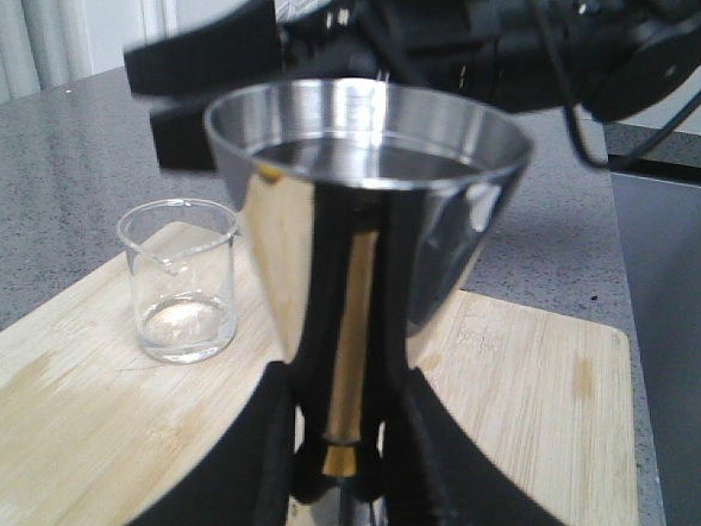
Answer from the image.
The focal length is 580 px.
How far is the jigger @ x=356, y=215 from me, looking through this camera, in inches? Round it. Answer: 3
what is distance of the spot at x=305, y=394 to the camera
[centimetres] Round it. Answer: 9
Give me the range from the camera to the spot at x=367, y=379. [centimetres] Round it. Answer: 9
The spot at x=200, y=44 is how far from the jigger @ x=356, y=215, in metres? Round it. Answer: 0.21
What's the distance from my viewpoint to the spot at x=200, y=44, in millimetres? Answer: 243
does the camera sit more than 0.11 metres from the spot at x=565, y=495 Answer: Yes.
